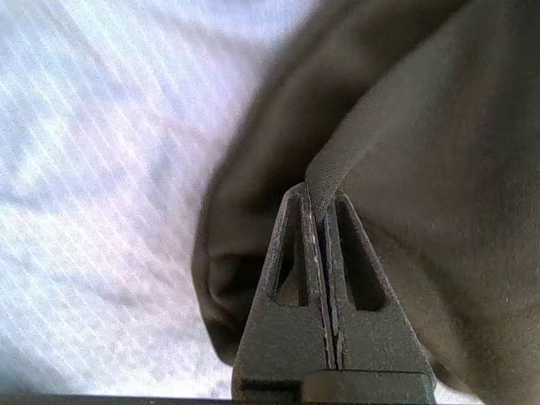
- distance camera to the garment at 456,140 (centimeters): 18
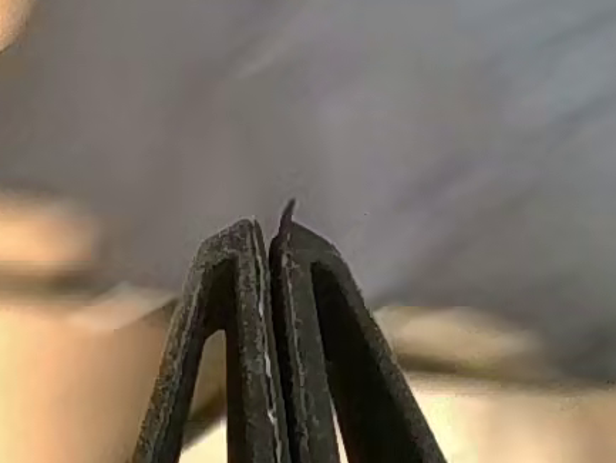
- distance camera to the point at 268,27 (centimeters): 40
